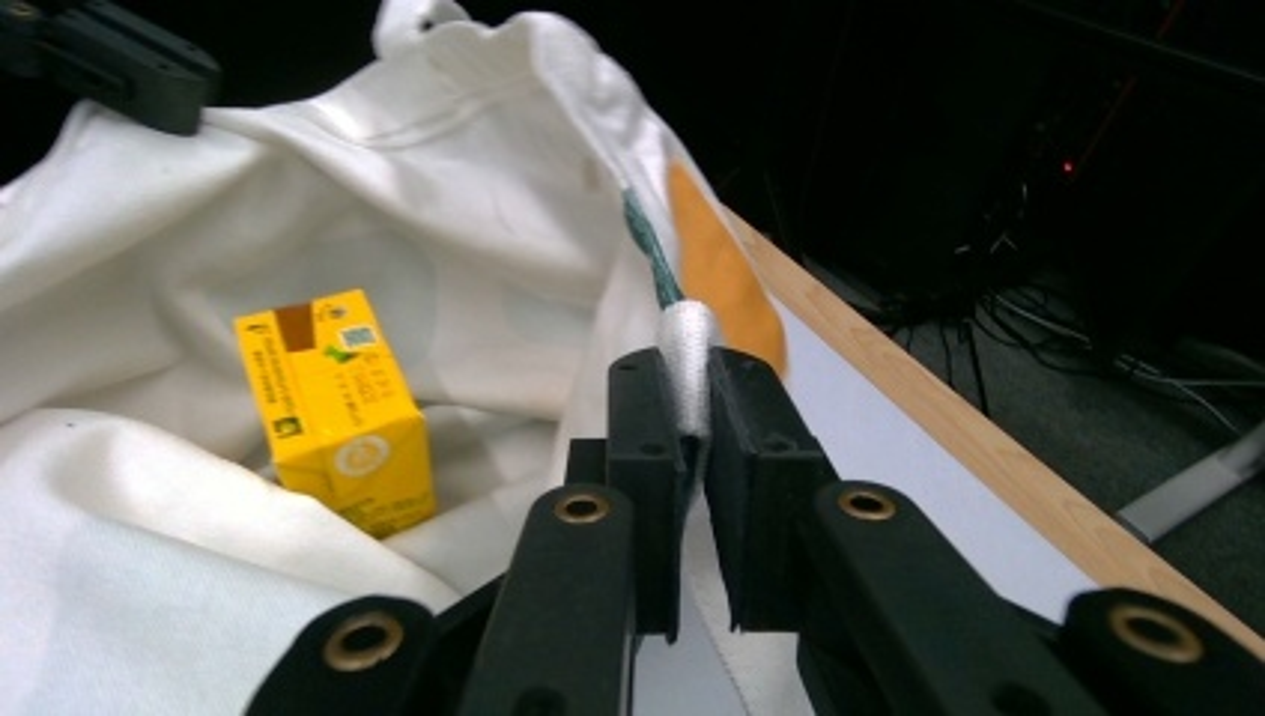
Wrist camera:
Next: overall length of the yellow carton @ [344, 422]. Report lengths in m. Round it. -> 0.08 meters
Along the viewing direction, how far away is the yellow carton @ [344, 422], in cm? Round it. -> 18 centimeters
